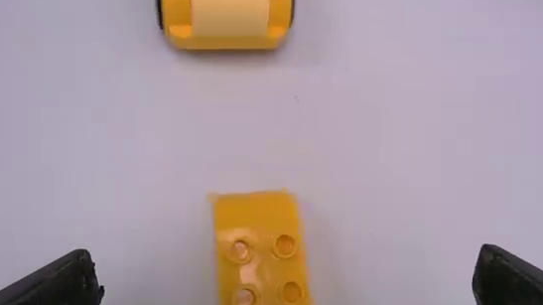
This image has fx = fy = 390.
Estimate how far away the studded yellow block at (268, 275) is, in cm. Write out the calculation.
Physical size ≈ 3.0 cm
Edge pixels: (219, 279), (307, 273)
Apparent size = √((307 - 219)² + (279 - 273)²) = 88 px
Distance from the camera = focal length · physical size / apparent size = 390 · 3.0 / 88 = 13.3 cm
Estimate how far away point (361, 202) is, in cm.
17.5
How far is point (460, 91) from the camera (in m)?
0.207
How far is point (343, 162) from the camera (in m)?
0.180
